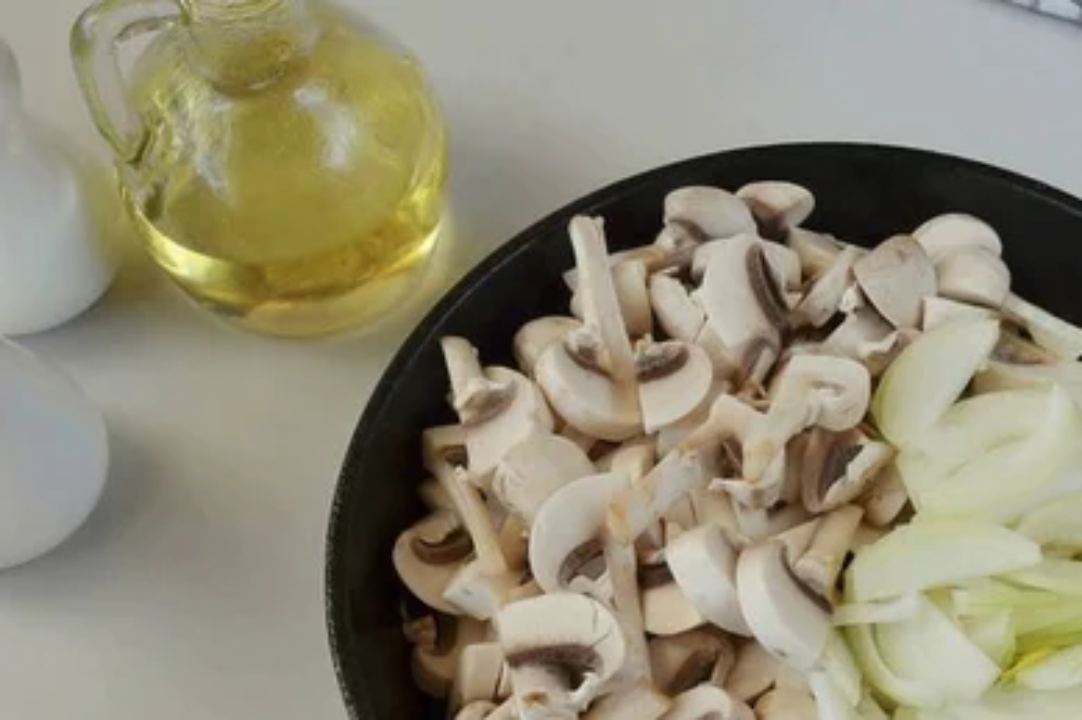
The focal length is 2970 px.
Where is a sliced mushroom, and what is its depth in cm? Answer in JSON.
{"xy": [490, 407], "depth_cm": 78.2}
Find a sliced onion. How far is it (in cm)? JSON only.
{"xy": [935, 557], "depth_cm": 75.0}
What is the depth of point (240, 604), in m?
0.837
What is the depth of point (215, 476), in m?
0.860
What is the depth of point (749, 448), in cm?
76.7
